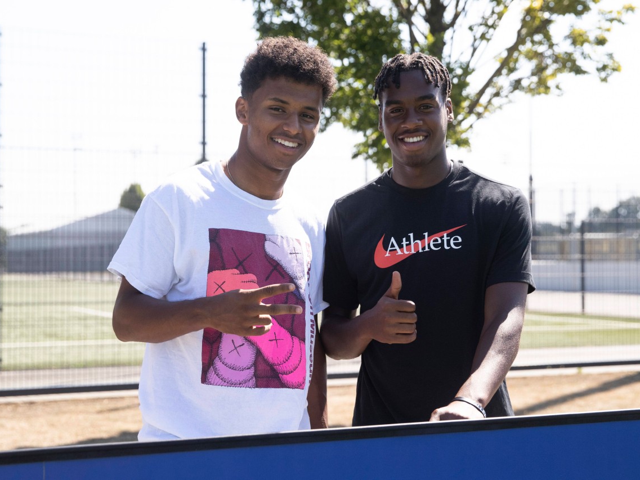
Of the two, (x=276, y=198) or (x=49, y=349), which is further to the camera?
(x=49, y=349)

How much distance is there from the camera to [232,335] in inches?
76.8

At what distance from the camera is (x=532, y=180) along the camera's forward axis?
10.4 metres

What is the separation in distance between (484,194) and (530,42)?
5646mm

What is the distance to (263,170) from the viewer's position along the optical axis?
2.13 metres

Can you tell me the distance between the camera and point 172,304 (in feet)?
6.03

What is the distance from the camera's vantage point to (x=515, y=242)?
81.9 inches

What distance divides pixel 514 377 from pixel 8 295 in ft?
20.6

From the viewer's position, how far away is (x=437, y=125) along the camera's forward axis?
220cm

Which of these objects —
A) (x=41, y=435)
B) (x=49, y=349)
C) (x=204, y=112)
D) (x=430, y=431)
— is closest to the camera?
(x=430, y=431)

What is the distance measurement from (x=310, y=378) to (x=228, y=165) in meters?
0.73

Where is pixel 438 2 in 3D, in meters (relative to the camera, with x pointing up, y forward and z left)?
(2.37, 6.78, -1.18)

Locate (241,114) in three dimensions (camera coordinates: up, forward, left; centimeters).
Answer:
(41, 223, 26)

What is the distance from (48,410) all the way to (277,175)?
5890mm

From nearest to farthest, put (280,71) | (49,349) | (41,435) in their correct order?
(280,71) → (41,435) → (49,349)

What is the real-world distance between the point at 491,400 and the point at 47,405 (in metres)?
6.27

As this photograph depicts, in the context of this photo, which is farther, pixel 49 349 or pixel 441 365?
pixel 49 349

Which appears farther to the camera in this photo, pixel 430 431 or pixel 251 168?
pixel 251 168

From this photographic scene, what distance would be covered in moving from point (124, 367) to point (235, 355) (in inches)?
295

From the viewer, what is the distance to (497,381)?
1.83m

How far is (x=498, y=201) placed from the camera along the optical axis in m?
2.15

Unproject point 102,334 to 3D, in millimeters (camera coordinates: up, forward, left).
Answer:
(-1826, 13253, 4194)

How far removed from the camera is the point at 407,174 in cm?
228
